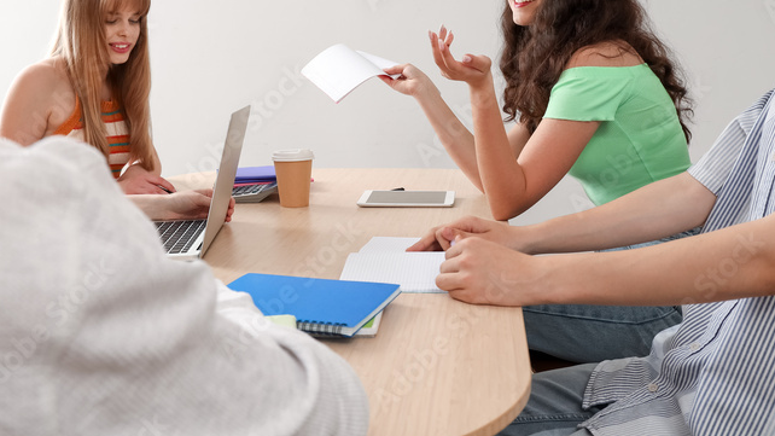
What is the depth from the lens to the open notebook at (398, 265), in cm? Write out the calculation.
Edge pixels: (346, 261), (440, 266)
Actual span across the view ≈ 14.9 cm
Span in the image = √((440 - 346)² + (266 - 261)²) = 94 px
Focal length ≈ 790 px
Depth = focal length × actual span / span in the image = 790 × 14.9 / 94 = 125.2 cm
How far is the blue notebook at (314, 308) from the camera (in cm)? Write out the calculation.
Edge pixels: (227, 285), (396, 296)
Actual span across the view ≈ 21.6 cm
Span in the image = √((396 - 227)² + (296 - 285)²) = 169 px
Depth = focal length × actual span / span in the image = 790 × 21.6 / 169 = 101.0 cm
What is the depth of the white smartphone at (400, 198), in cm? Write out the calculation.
Edge pixels: (359, 198), (454, 198)
Actual span across the view ≈ 23.0 cm
Span in the image = 454 - 359 = 95 px
Depth = focal length × actual span / span in the image = 790 × 23.0 / 95 = 191.3 cm
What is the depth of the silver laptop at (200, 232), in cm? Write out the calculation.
Edge pixels: (249, 110), (158, 236)
Actual span across the view ≈ 29.2 cm
Span in the image = √((249 - 158)² + (236 - 110)²) = 155 px
Depth = focal length × actual span / span in the image = 790 × 29.2 / 155 = 148.8 cm
